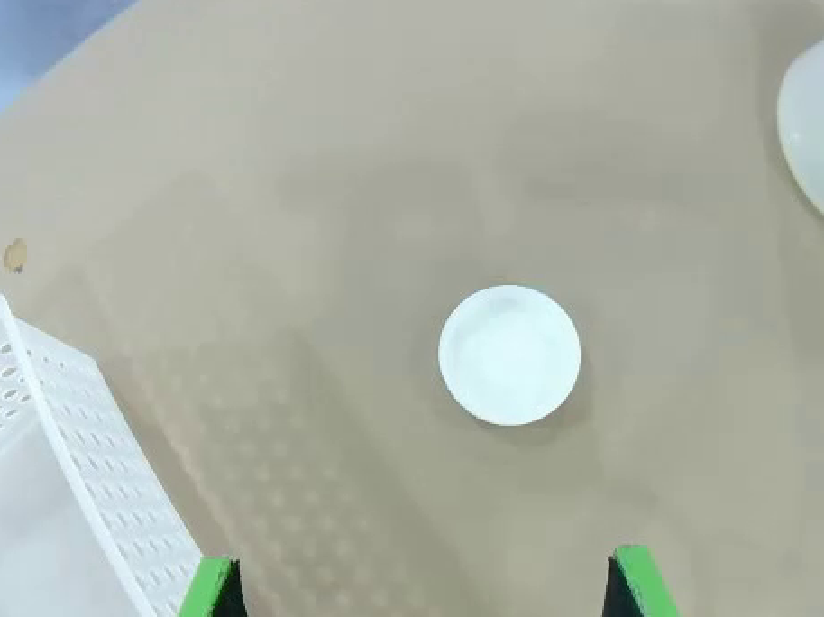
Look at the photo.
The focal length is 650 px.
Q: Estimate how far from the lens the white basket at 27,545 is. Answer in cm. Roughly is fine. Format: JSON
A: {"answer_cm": 27}
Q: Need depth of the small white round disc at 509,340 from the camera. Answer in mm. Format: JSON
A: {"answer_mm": 249}
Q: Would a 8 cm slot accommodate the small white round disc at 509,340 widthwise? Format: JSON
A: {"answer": true}
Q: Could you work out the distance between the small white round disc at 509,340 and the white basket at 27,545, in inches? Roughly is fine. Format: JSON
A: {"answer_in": 10}
